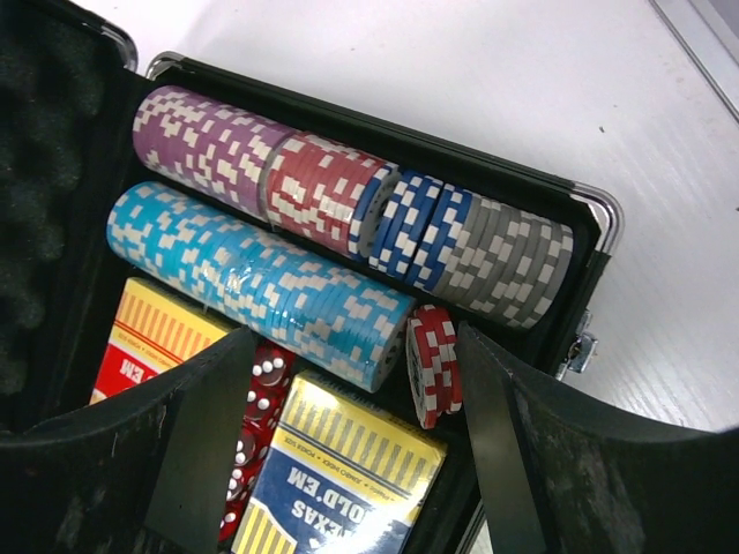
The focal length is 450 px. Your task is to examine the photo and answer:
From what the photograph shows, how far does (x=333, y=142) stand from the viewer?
0.561 feet

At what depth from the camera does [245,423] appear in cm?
20.2

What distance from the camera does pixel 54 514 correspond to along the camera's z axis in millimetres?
57

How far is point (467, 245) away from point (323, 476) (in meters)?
0.108

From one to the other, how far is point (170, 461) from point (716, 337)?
0.181 metres

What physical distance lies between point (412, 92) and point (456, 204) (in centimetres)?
7.4

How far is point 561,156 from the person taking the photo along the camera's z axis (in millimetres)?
178

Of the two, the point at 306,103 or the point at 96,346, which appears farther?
the point at 96,346

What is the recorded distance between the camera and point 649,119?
16.8 cm

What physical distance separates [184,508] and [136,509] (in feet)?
0.066

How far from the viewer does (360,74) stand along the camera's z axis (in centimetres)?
20.6

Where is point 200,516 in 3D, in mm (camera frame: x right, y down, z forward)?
(-38, 53, 100)

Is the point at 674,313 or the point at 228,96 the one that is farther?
the point at 228,96

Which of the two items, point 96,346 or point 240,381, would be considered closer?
point 240,381

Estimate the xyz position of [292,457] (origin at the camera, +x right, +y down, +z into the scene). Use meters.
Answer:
(-0.032, 0.072, 0.184)

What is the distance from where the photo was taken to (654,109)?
6.60 inches

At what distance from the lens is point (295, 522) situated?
185 millimetres
